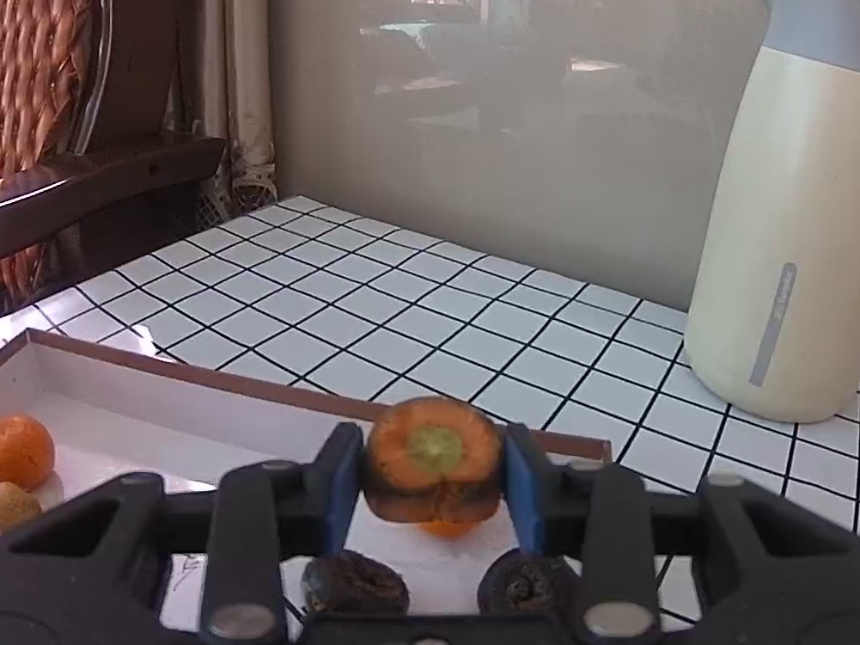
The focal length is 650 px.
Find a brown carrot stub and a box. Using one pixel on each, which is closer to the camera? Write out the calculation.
Brown carrot stub: pixel (431, 456), depth ≈ 12.8 cm
Box: pixel (116, 409), depth ≈ 33.2 cm
Depths: 12.8 < 33.2
Closer to the camera: brown carrot stub
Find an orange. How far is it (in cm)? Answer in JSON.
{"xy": [16, 448], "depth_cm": 26.1}
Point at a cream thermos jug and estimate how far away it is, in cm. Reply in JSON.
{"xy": [808, 231], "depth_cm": 30.7}
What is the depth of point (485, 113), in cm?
55.7
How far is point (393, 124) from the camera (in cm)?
61.7
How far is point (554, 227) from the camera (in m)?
0.555
